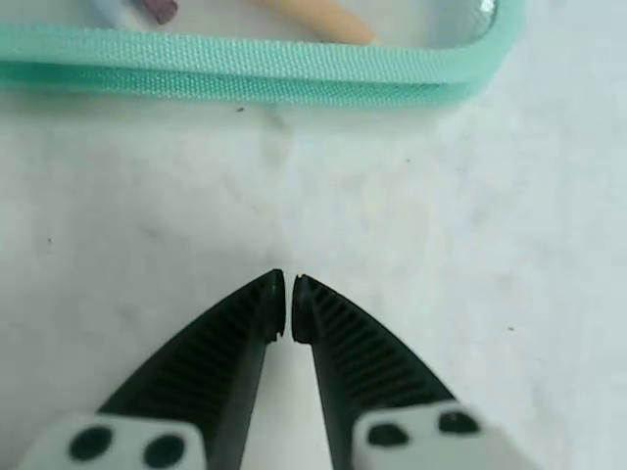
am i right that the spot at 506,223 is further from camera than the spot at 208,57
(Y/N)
Y

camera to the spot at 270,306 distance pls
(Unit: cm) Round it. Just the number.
13

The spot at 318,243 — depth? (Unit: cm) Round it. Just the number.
17

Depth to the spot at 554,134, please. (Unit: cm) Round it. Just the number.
18

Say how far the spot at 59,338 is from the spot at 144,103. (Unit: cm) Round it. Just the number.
9

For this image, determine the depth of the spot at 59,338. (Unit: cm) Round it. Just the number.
16

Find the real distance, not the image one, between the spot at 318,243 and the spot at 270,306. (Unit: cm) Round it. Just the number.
5

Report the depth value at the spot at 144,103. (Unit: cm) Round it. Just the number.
17

